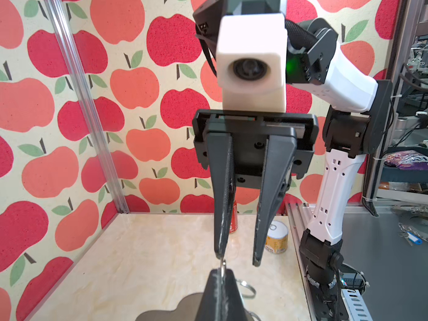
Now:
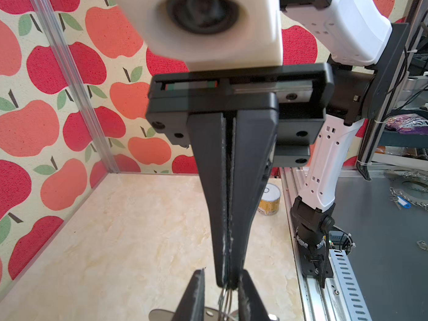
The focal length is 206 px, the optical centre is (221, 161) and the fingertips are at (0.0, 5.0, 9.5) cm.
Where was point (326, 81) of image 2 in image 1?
[313, 125]
